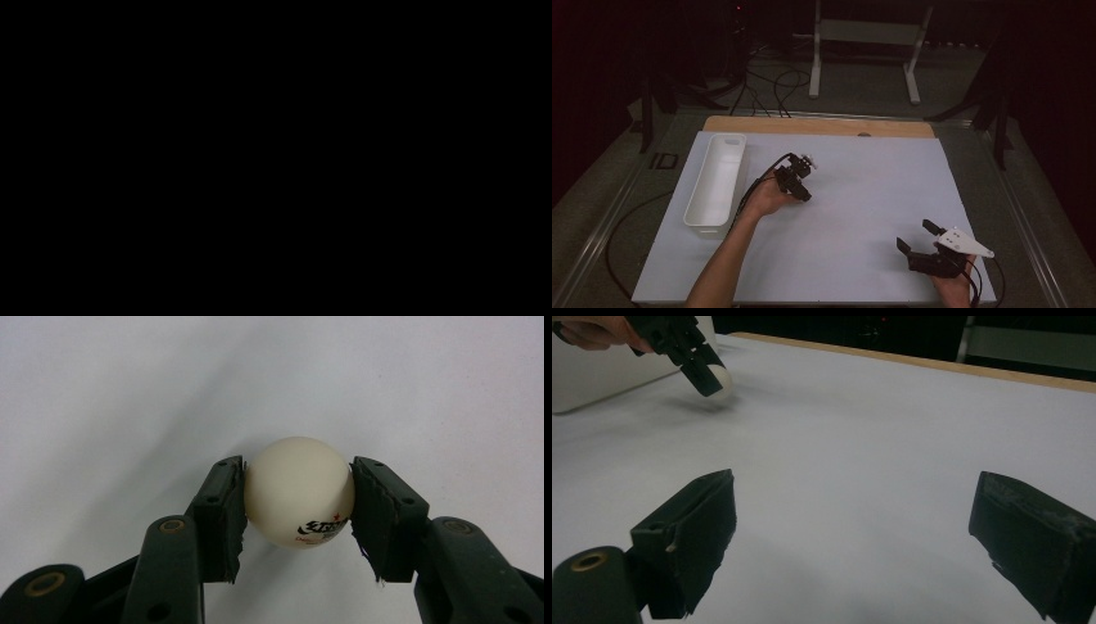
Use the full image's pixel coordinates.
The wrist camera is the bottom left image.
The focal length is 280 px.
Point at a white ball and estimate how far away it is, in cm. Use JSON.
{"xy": [298, 491], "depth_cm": 7.6}
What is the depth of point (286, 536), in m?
0.076
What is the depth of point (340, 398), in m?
0.137
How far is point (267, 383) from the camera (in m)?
0.137
